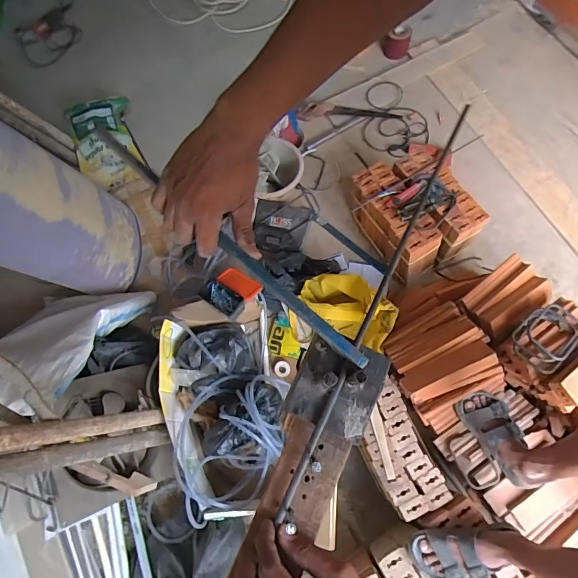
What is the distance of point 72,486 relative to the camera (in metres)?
1.020

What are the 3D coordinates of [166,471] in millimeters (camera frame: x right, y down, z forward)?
(-362, 539, 1195)

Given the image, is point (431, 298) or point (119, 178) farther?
point (119, 178)

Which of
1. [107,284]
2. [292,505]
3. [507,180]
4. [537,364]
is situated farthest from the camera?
[507,180]

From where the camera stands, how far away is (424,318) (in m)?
1.171

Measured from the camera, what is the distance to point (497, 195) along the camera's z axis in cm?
154.6

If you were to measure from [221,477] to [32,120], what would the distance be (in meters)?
1.387

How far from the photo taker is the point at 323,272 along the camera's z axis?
4.385ft

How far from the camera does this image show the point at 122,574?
1145mm

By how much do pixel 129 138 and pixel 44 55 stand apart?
0.790 meters

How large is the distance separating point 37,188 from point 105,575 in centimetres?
110.0

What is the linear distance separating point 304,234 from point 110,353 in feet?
2.461

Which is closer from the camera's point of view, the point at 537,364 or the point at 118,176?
the point at 537,364

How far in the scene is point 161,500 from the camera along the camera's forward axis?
48.01 inches

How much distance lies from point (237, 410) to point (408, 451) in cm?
45.7

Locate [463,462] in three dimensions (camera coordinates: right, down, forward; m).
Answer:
(0.461, 0.458, 1.068)

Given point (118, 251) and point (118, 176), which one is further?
point (118, 176)

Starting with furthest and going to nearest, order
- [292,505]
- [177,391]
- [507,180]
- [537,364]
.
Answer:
1. [507,180]
2. [177,391]
3. [537,364]
4. [292,505]

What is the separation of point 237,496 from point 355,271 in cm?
82.0

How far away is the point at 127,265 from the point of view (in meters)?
1.465

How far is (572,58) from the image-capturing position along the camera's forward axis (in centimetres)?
170.7

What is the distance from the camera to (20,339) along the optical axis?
114.8 cm

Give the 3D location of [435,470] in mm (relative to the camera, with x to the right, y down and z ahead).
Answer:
(366, 454, 1013)
